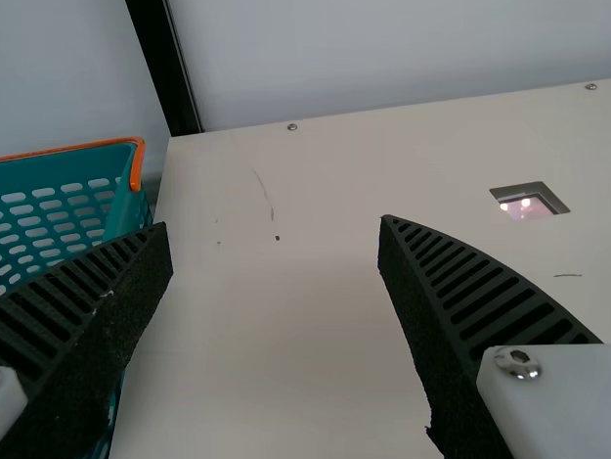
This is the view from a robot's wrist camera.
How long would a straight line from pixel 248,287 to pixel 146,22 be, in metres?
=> 0.339 m
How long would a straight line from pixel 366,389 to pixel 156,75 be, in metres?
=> 0.439 m
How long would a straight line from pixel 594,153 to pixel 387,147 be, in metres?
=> 0.244 m
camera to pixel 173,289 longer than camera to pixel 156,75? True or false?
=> false
